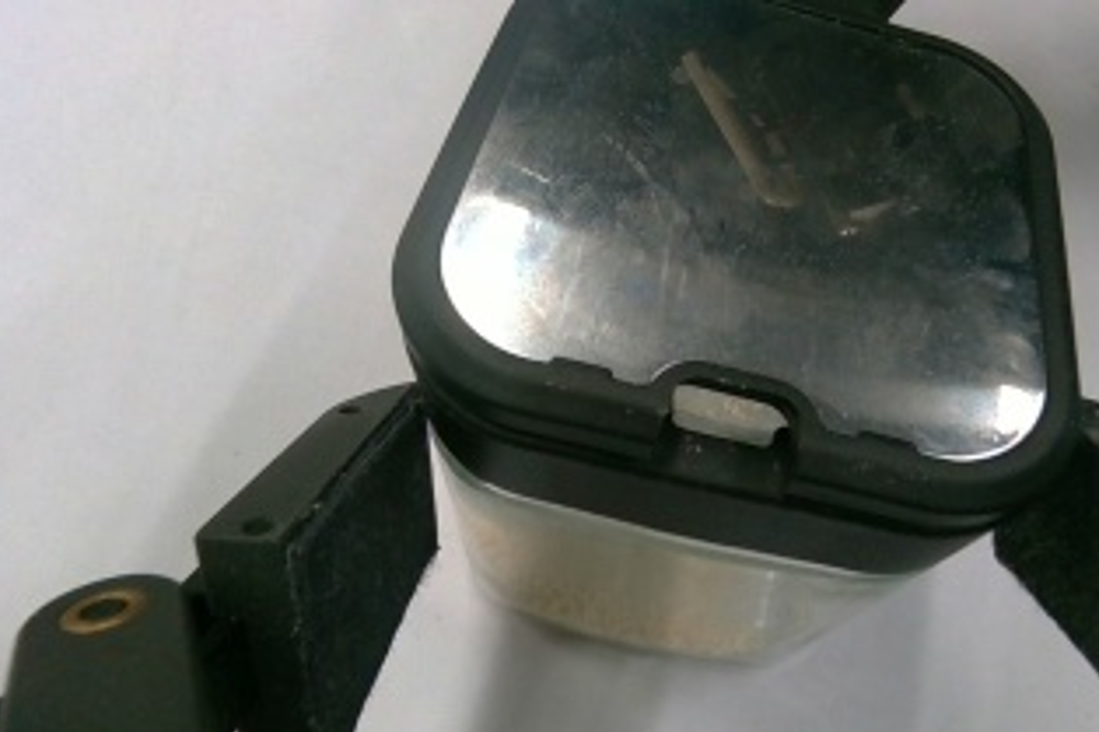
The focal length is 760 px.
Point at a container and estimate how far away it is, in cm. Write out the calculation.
Position in the image: (729, 278)
Opposite edges: (404, 329), (1069, 329)
Span in the image = 1069 - 404 = 665 px
True span ≈ 6.9 cm
Depth = focal length · true span / span in the image = 760 · 6.9 / 665 = 7.9 cm
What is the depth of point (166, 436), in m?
0.158
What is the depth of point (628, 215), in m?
0.090
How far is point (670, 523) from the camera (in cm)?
9.0
